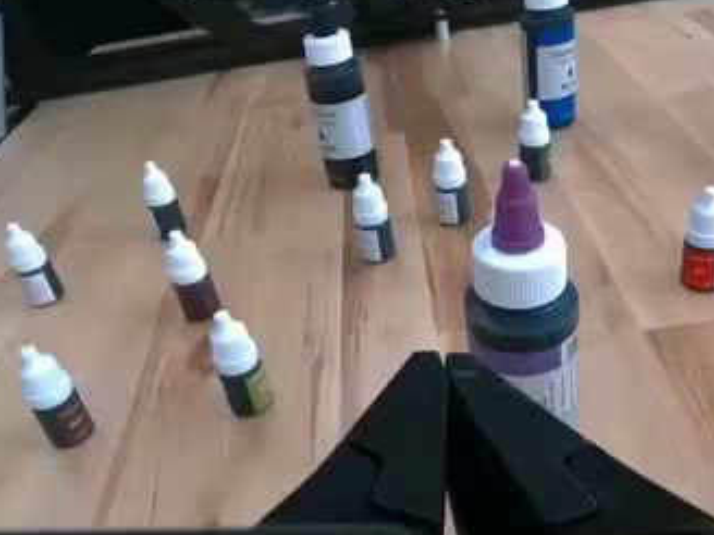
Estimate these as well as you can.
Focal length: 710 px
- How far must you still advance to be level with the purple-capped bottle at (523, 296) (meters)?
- The purple-capped bottle at (523, 296): 0.086 meters.
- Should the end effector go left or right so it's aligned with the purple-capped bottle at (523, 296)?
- Right, as far as I can tell.
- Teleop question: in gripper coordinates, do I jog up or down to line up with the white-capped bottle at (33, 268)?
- In the gripper frame, the vertical direction toward the white-capped bottle at (33, 268) is down.
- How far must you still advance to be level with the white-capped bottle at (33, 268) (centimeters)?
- Around 25.7 centimeters to go.
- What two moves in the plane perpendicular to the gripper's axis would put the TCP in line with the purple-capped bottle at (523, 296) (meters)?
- You'd move 0.029 meters to the right and 0.024 meters down.
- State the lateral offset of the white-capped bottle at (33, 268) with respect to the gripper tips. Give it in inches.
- Roughly 7.8 inches to the left.
